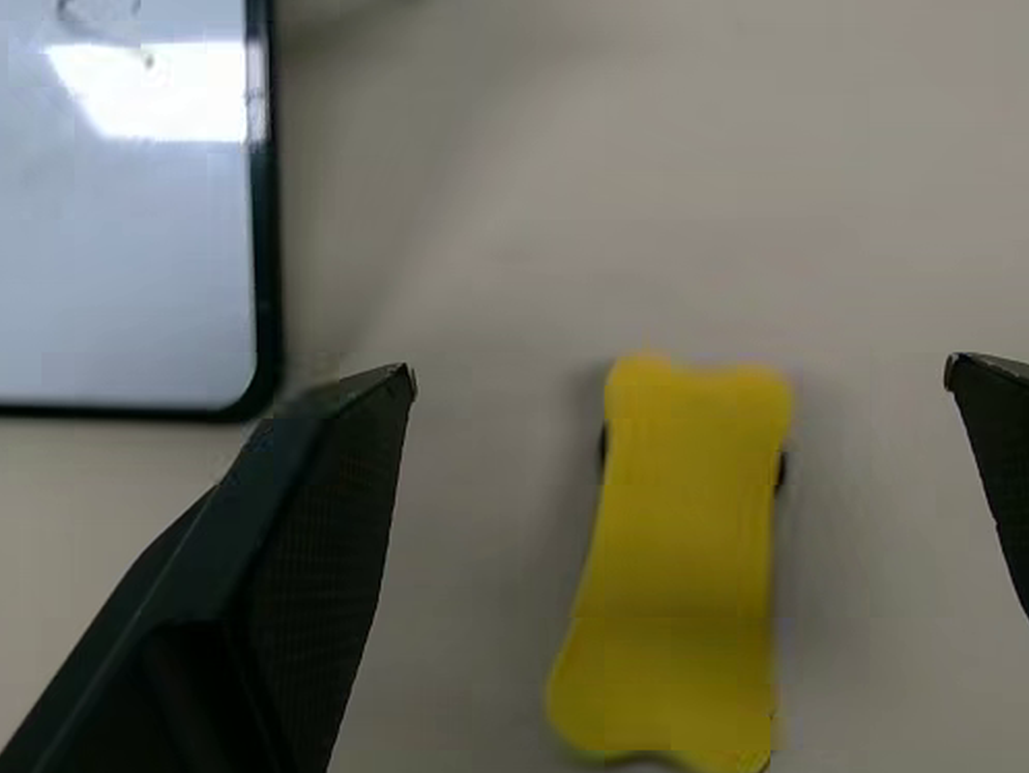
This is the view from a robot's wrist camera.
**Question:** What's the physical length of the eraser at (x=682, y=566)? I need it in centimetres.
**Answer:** I make the eraser at (x=682, y=566) about 7.2 centimetres.

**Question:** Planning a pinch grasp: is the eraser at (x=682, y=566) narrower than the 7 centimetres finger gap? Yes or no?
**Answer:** Yes

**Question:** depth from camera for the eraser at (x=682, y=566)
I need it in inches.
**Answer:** 6.0 inches, roughly.

